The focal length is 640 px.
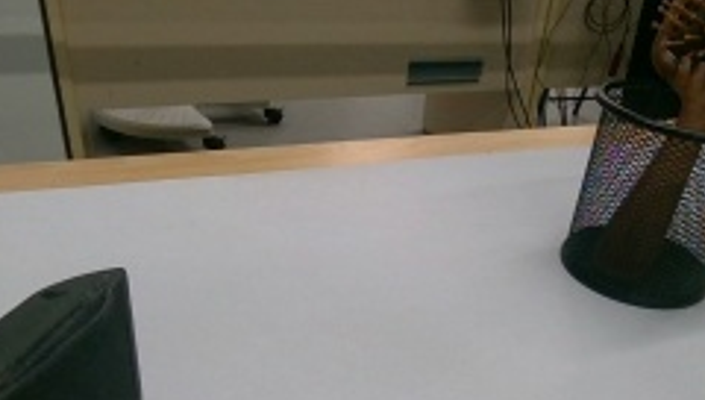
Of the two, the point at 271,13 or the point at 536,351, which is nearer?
the point at 536,351

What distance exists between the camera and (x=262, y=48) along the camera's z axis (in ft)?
4.827

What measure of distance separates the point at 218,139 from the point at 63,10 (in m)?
0.747

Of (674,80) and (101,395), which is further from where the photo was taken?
(674,80)

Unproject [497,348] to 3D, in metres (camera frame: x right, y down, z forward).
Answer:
(0.068, 0.070, 0.293)

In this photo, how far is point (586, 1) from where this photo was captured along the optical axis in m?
1.674

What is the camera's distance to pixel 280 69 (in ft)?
4.950

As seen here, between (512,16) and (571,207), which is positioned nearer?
(571,207)

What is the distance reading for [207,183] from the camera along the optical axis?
0.435 metres

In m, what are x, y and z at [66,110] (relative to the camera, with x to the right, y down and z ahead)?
(-0.594, -0.184, 1.354)

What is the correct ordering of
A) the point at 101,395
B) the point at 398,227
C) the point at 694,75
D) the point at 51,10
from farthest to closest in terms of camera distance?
1. the point at 51,10
2. the point at 398,227
3. the point at 694,75
4. the point at 101,395

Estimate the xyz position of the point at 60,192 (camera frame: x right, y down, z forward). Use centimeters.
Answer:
(-18.5, -0.4, 40.8)

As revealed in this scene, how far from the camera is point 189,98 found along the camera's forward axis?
4.820ft

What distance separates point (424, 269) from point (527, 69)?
1.477m

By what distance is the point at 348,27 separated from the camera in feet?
4.965

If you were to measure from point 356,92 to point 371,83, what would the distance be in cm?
4.3

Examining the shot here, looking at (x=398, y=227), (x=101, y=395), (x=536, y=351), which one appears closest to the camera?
(x=101, y=395)

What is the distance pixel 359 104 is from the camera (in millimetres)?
2436

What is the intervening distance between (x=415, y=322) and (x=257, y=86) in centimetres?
127.1

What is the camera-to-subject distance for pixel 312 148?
548mm

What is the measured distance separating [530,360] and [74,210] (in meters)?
0.277

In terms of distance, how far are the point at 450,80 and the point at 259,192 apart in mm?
1310

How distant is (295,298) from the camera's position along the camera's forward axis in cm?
31.9
